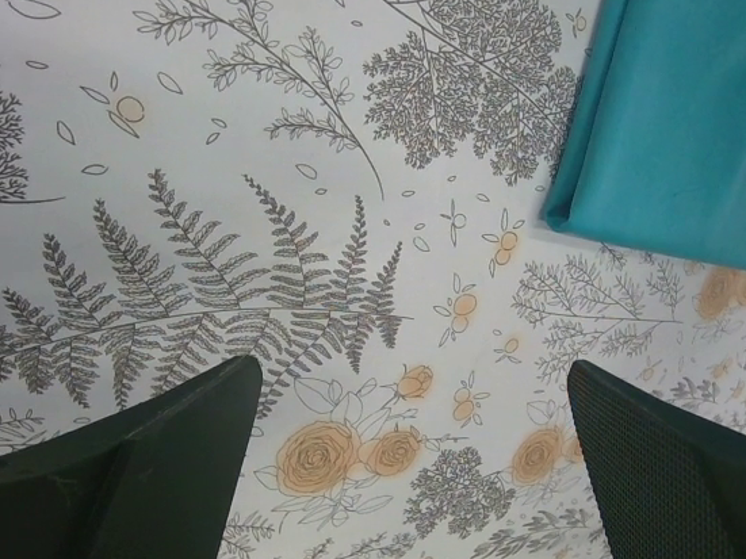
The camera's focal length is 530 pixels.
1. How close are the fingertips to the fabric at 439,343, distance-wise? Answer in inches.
4.1 in
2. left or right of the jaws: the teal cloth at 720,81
right
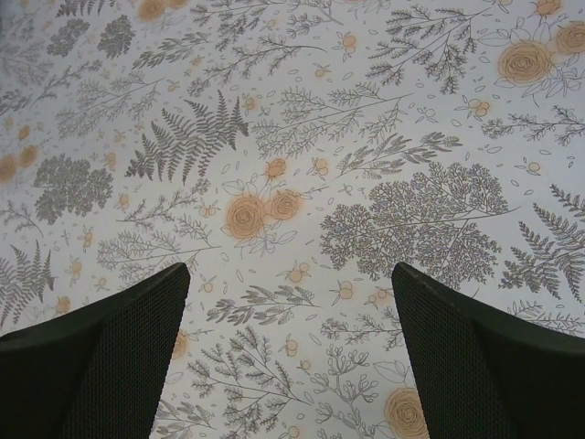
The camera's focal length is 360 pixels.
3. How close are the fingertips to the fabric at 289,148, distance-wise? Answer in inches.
8.7 in
